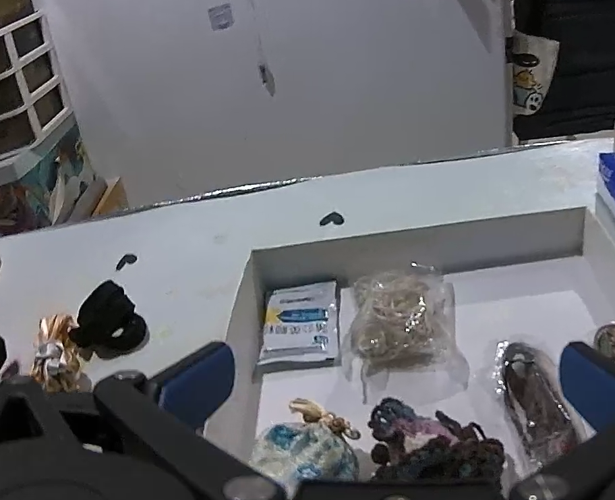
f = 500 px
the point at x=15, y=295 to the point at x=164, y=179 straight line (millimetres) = 826
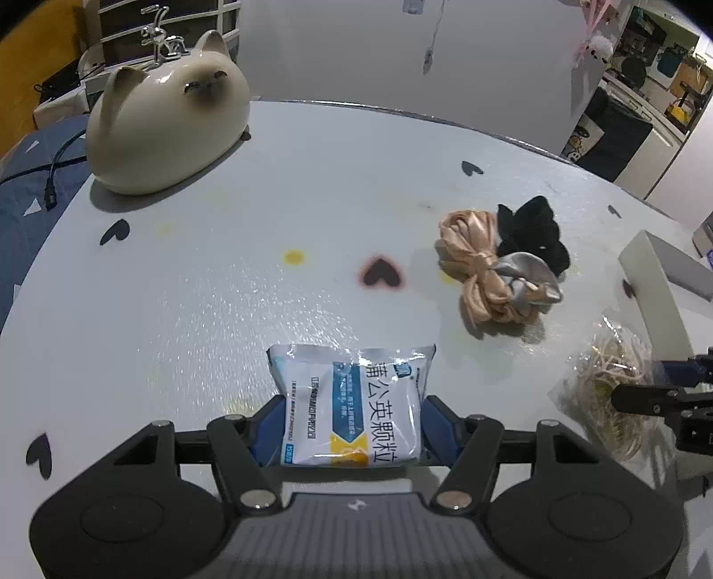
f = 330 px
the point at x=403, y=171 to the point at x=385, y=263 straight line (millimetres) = 129
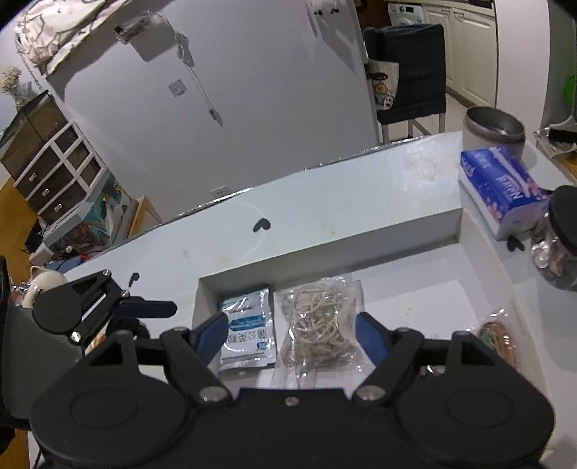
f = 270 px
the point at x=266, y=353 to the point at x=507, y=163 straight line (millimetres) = 381
